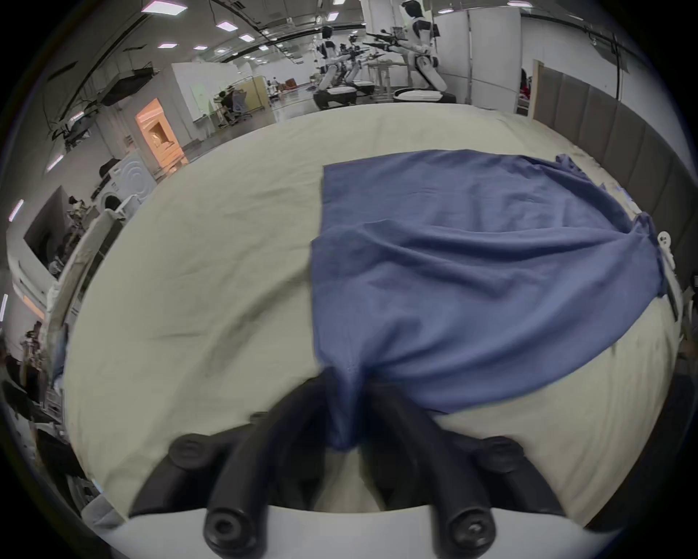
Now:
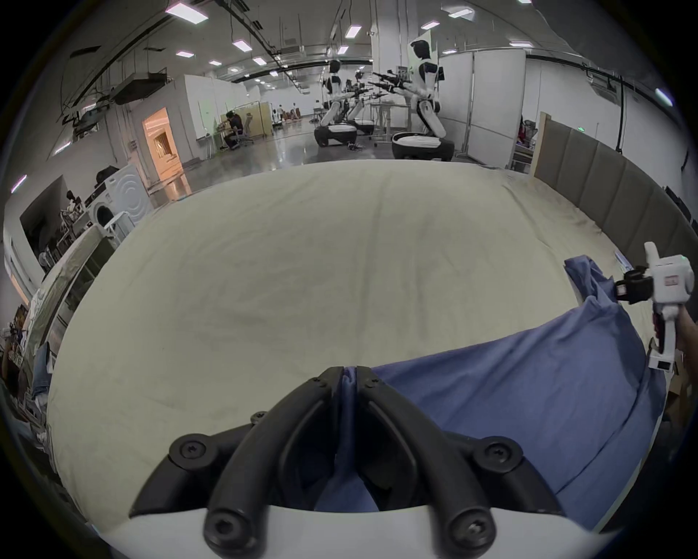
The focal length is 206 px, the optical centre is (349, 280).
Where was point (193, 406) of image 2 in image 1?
[216, 260]
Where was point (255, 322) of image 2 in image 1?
[281, 190]
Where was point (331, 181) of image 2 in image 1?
[338, 116]
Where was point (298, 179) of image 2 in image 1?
[306, 119]
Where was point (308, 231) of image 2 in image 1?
[322, 140]
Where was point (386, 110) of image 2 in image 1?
[385, 69]
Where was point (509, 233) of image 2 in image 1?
[505, 141]
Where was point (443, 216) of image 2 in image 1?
[443, 127]
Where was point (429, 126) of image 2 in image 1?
[429, 81]
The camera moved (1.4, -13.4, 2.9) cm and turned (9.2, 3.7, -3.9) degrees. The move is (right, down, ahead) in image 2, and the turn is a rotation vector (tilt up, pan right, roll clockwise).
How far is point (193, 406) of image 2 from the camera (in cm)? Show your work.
In image 1: (216, 260)
Lens distortion: too large to triangulate
Estimated depth ≈ 15.0 cm
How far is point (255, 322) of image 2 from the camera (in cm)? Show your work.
In image 1: (281, 190)
Lens distortion: too large to triangulate
Estimated depth ≈ 22.4 cm
